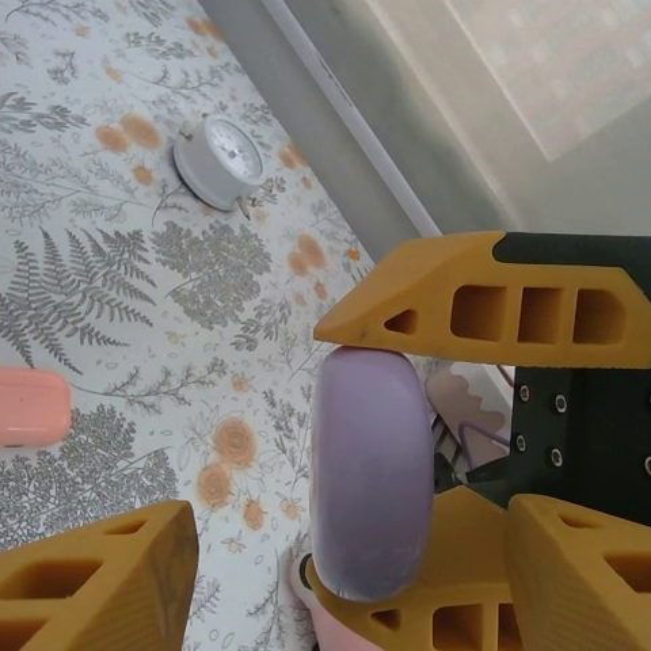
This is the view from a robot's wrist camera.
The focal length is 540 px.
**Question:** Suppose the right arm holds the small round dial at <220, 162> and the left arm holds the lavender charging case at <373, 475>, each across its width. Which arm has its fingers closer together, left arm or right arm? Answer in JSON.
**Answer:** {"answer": "left arm"}

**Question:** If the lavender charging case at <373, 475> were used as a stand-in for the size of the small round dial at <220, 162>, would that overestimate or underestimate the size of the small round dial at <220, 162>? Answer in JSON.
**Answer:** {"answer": "underestimate"}

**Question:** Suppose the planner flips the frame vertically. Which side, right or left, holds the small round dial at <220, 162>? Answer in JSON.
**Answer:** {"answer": "left"}

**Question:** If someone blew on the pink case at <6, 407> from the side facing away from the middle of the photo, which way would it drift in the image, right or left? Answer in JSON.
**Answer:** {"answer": "right"}

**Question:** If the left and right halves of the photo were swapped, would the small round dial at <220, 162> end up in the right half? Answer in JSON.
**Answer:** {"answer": "yes"}

